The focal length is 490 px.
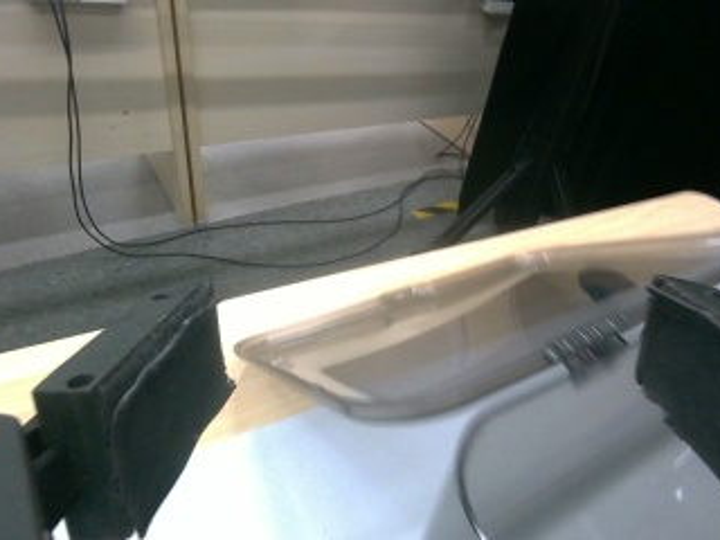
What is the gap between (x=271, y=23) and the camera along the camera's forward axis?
118.4 centimetres

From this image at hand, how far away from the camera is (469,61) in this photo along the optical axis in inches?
60.25

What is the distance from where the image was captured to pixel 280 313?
291 mm

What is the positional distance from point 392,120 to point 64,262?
3.311 ft

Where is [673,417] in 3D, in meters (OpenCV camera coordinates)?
(0.056, 0.026, 0.084)

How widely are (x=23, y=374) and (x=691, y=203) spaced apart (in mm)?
561

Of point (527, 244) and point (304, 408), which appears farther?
point (527, 244)

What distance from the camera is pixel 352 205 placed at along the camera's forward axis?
1.64 m

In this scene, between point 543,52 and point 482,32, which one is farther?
point 482,32

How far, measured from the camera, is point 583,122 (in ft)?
4.25

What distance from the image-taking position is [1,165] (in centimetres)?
107.5

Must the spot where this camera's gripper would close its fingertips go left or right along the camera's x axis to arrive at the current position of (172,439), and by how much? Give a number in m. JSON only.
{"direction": "left", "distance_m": 0.044}

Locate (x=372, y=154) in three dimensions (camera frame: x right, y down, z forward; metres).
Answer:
(0.051, -0.462, 1.940)

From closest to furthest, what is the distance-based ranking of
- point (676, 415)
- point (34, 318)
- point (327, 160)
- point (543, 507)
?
point (676, 415) < point (543, 507) < point (34, 318) < point (327, 160)

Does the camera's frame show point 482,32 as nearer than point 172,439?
No

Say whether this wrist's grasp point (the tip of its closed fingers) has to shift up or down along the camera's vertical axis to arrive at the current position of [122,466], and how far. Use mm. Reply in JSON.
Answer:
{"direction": "down", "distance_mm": 19}

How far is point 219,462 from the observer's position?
7.54 inches

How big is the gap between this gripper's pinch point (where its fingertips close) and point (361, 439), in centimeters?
11.5

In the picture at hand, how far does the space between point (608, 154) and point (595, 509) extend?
1350mm

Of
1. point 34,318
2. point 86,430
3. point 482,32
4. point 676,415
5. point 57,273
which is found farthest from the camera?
point 482,32

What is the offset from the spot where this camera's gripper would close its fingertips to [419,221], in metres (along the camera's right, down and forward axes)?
(0.185, -0.168, 1.510)

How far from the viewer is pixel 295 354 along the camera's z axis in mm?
255

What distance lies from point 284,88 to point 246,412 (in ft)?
4.04

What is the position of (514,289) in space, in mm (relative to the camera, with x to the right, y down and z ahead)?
(108, 13, 336)

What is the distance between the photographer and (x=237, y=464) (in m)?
0.19

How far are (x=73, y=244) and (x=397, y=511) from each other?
137.5 centimetres

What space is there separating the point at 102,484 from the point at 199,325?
2.9 centimetres
